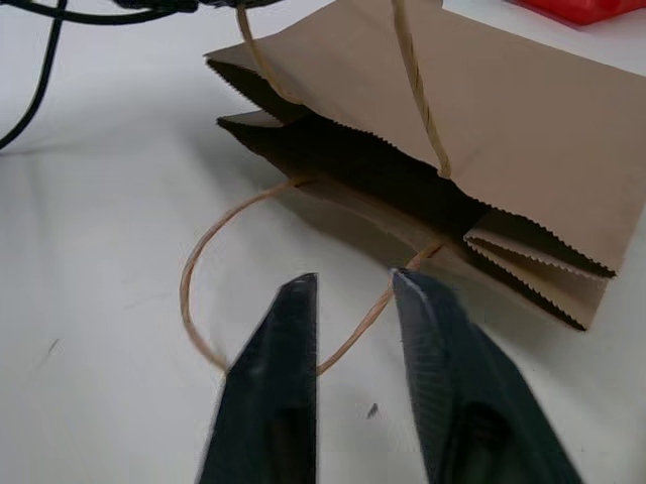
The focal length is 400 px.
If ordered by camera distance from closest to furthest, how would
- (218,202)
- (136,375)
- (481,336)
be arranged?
(481,336)
(136,375)
(218,202)

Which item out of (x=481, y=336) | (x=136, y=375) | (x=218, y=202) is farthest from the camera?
(x=218, y=202)

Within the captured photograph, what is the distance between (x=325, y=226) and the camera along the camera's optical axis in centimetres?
21.2

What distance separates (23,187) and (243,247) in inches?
5.98

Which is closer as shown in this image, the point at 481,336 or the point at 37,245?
the point at 481,336

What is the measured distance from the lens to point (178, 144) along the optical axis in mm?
266

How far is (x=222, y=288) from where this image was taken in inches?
7.50

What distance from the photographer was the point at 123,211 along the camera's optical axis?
22.8cm

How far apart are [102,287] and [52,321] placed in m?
0.025

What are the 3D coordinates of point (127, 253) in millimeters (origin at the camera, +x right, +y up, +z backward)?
(-99, -6, -206)

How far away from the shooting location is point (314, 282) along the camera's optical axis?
95 mm

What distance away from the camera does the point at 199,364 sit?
165 mm

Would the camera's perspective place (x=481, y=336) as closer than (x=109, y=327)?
Yes

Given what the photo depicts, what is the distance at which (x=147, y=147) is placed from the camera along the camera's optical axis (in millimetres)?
265

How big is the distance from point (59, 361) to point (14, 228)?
10.1 cm

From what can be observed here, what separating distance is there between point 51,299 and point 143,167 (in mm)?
100

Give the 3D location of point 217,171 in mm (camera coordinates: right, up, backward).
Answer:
(-62, 43, -247)

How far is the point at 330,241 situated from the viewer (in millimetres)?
206

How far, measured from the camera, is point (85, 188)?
0.794 feet

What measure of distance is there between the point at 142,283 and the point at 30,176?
5.02 inches

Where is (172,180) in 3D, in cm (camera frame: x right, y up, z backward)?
(-8.9, 3.7, -24.4)

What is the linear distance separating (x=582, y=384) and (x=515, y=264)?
0.202 feet

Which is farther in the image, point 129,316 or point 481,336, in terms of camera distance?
point 129,316
